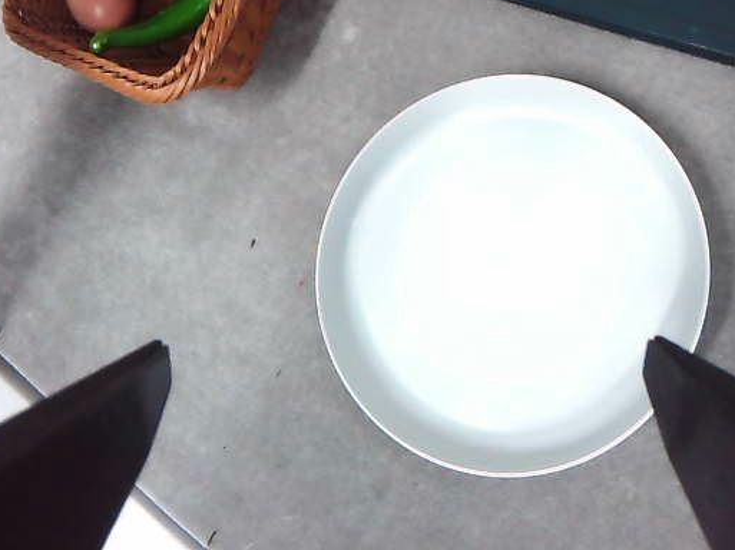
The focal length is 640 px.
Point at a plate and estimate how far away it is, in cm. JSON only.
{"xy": [515, 235], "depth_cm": 31.2}
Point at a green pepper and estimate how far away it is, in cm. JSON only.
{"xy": [186, 12], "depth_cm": 38.7}
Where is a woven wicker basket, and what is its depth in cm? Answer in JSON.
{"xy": [215, 56], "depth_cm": 34.6}
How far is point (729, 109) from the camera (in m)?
0.29
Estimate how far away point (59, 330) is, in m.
0.42
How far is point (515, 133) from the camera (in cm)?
32.3
